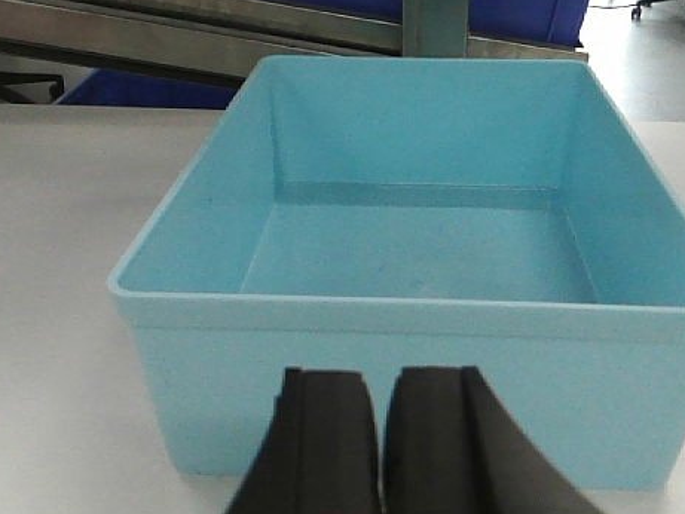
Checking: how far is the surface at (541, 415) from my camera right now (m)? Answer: 0.307
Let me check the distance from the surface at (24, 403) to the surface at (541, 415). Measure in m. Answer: 0.258
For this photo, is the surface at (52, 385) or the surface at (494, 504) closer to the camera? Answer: surface at (494, 504)
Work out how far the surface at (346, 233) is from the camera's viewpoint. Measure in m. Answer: 0.523
